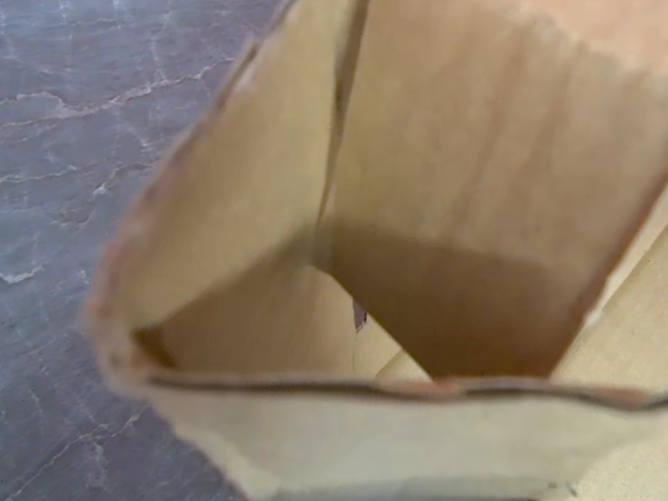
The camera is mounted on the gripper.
Tell me if the point at column 240, row 8 is beyond 20 inches from the camera.
[1] Yes [2] No
Answer: 2
Based on this photo, what's the distance between the point at column 61, row 348 and the point at column 487, row 38?
[1] 28.3 inches [2] 7.6 inches [3] 18.3 inches [4] 11.8 inches
Answer: 2
Tell me the depth offset from the point at column 491, row 102 to the point at column 652, row 298.
[1] 56.4 inches [2] 27.7 inches [3] 13.6 inches [4] 6.7 inches
Answer: 4
which of the point at column 376, row 9 and the point at column 17, row 285 does the camera see from farther away
[1] the point at column 17, row 285 [2] the point at column 376, row 9
Answer: 1
What's the range from the camera to the point at column 61, row 348?
[1] 8.0 inches [2] 14.7 inches [3] 2.4 inches [4] 4.4 inches
Answer: 1
Give me the depth of the point at column 487, row 38.
[1] 1.5 inches [2] 1.0 inches [3] 0.7 inches [4] 2.3 inches
Answer: 4
